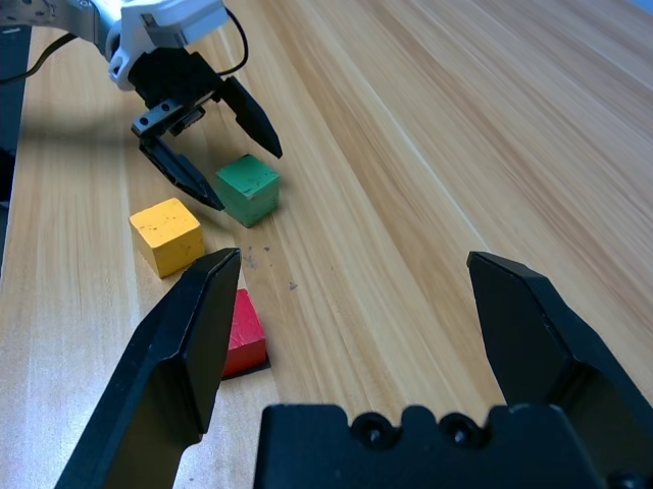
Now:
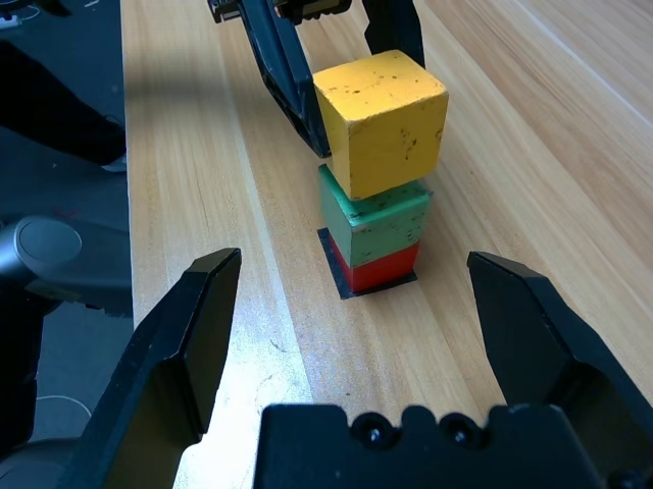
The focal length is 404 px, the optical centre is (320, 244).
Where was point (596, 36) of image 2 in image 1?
[448, 154]
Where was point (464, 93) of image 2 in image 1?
[337, 194]
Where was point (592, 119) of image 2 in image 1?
[435, 226]
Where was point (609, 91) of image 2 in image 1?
[452, 203]
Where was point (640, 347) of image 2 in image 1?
hidden
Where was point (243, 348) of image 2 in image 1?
hidden
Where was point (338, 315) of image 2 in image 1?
hidden
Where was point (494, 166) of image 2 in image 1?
[351, 263]
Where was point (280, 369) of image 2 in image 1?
hidden
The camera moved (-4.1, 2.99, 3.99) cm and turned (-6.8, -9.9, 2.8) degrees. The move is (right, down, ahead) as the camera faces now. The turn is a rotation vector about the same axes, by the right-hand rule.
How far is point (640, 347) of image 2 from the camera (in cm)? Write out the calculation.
In image 1: hidden, so can't triangulate
Depth ~ 21.1 cm
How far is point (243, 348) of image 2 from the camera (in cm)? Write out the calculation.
In image 1: hidden, so can't triangulate
Depth ~ 23.1 cm
